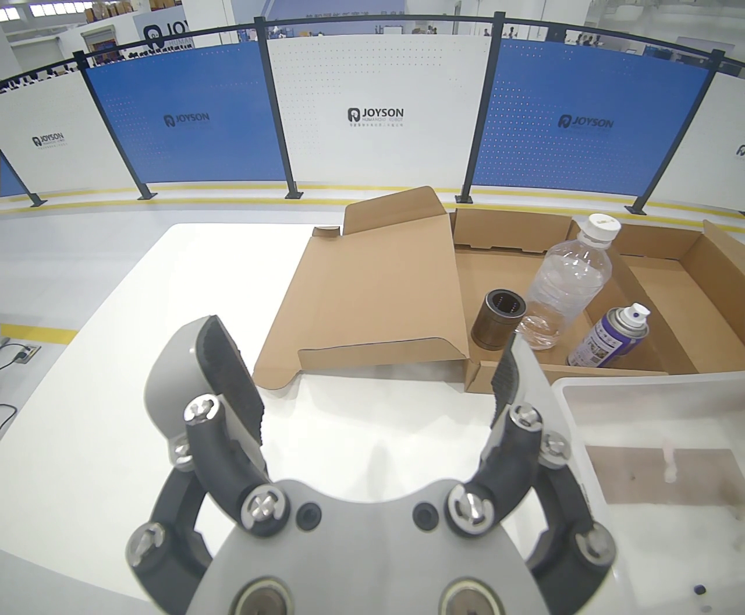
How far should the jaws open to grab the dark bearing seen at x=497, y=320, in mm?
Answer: Roughly 47 mm.
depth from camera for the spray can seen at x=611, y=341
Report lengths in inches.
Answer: Roughly 11.5 in.
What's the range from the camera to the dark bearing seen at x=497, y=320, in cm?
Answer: Roughly 33.6 cm.
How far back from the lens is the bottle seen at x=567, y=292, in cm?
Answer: Roughly 29.7 cm.
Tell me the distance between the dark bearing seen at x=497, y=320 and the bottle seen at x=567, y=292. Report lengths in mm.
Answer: Roughly 78 mm.
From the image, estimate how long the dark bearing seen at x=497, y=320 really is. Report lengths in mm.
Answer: Roughly 84 mm.
